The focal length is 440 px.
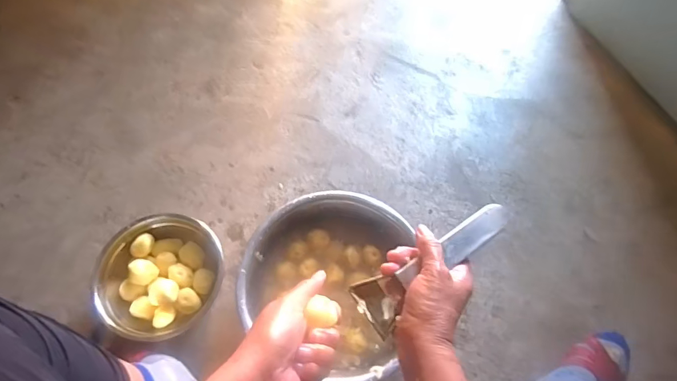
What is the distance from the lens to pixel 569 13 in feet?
3.325

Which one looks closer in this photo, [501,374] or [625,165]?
[501,374]

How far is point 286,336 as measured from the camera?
35.9 centimetres

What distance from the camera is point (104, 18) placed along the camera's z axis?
95.3 centimetres

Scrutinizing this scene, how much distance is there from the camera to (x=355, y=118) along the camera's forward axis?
87.0 cm

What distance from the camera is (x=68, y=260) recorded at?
2.383 feet

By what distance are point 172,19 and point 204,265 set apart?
1.880 ft

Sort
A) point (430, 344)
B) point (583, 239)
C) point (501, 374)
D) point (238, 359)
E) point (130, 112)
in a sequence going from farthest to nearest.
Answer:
point (130, 112) → point (583, 239) → point (501, 374) → point (430, 344) → point (238, 359)

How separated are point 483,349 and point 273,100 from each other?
602 mm

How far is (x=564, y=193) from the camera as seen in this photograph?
824mm

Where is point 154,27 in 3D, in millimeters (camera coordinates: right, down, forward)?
(-397, -352, 942)

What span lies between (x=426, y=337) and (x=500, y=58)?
77.3cm

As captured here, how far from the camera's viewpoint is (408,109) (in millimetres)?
893

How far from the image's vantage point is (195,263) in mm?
722

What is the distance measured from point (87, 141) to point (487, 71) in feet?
2.720

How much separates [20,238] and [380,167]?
63.4 centimetres

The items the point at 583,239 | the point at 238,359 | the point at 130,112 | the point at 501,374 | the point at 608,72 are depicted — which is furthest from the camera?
the point at 608,72

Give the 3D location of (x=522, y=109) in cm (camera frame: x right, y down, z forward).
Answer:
(37.7, -16.7, 89.6)

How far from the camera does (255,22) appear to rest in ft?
3.198

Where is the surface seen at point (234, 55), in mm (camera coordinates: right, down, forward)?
(-221, -287, 924)

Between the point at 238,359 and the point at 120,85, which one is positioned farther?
the point at 120,85

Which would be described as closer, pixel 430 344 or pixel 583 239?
pixel 430 344

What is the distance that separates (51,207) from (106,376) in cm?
46.5
